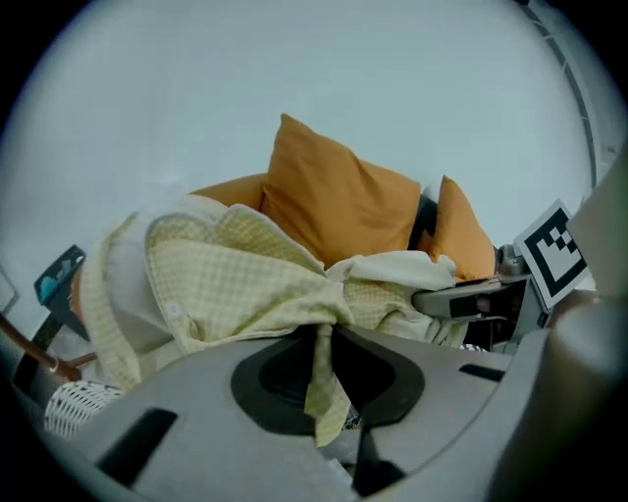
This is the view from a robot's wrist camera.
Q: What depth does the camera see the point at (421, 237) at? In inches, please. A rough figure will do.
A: 20 inches
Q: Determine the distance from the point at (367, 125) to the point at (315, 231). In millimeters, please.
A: 491 millimeters
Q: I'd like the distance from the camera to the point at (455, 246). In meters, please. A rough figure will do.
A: 0.36 meters
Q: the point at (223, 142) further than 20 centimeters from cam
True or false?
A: true
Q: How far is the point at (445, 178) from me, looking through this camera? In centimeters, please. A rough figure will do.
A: 45 centimeters
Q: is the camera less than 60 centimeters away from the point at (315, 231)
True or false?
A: true
